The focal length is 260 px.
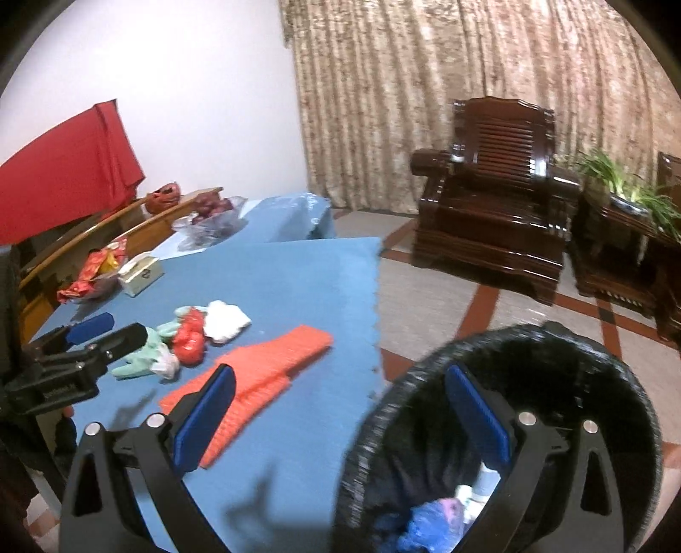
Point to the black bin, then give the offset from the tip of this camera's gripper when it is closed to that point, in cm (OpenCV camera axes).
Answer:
[532, 353], offset (21.1, 3.5, 9.7)

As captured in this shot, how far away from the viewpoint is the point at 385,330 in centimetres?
103.5

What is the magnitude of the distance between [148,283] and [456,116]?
6.060 ft

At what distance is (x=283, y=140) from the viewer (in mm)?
2186

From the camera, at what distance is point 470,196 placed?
51.12 inches

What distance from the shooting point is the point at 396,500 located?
0.582 ft

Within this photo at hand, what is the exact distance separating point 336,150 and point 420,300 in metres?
1.777

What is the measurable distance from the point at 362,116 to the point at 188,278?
207.0cm

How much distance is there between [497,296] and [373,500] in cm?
118.5

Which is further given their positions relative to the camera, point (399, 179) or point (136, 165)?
point (399, 179)

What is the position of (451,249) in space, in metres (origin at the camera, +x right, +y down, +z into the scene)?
(0.551, -0.201, 1.212)

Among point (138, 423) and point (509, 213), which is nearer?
point (138, 423)

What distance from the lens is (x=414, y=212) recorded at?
2.148 m

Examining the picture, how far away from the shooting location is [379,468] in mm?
171

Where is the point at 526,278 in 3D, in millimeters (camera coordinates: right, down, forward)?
(870, -52, 999)

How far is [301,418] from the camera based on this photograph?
237 millimetres

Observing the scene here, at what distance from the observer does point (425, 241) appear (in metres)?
1.291

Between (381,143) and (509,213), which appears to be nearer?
(509,213)
